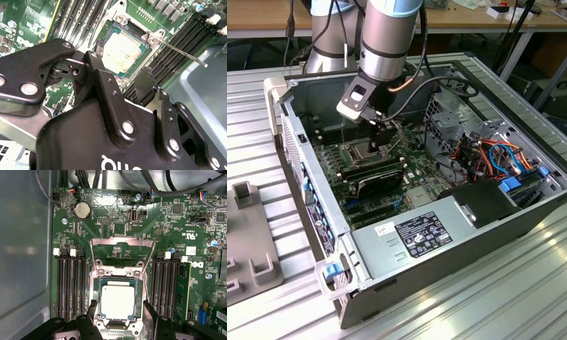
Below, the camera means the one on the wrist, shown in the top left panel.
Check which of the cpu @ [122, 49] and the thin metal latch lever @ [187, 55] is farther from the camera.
the cpu
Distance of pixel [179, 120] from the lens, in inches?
4.6 in
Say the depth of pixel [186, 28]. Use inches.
6.2 in
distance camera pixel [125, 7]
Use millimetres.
148 mm
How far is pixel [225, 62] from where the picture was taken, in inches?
6.1 in
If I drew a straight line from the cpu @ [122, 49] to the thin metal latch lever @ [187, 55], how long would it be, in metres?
0.074 m
